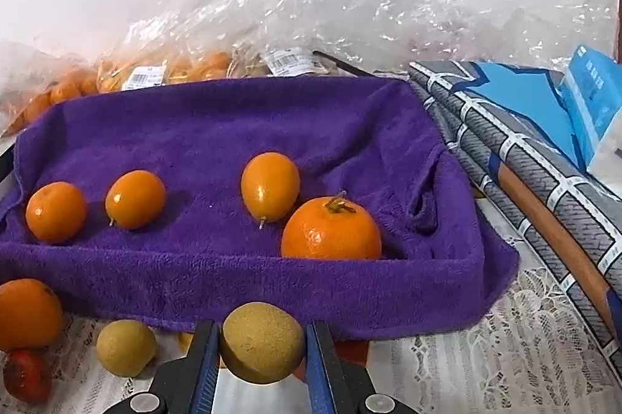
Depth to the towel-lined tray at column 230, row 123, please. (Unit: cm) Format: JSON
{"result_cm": 30.5}

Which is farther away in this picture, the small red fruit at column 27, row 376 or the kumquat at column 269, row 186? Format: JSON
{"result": "kumquat"}

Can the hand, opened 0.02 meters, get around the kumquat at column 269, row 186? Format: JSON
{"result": false}

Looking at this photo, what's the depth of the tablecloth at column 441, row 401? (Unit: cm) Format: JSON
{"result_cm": 12.7}

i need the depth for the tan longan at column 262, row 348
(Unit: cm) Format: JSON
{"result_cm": 10.9}

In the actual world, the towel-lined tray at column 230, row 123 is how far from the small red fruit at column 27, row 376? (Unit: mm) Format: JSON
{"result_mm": 242}

